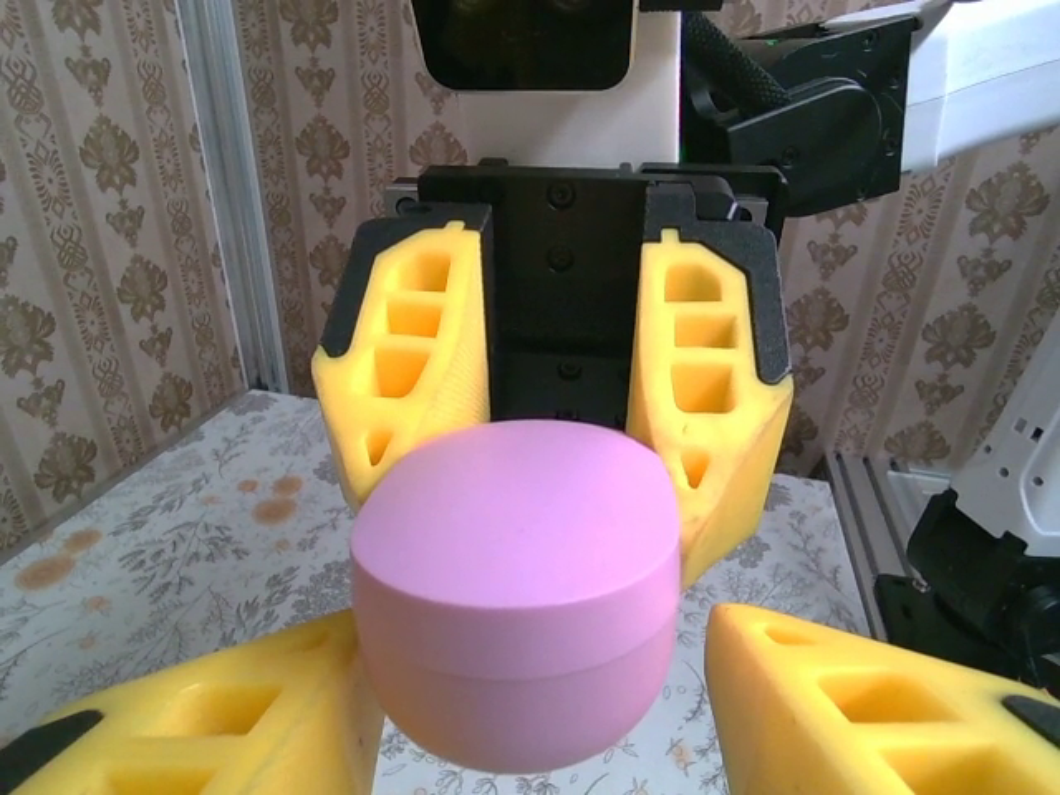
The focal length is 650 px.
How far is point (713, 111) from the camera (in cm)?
20.8
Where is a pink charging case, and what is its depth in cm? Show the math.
Position in the image: (517, 545)
Edges: (353, 597), (678, 597)
Apparent size = 678 - 353 = 325 px
Physical size ≈ 3.5 cm
Depth = focal length × physical size / apparent size = 650 × 3.5 / 325 = 7.0 cm
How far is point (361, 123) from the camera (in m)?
0.712
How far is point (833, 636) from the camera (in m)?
0.075
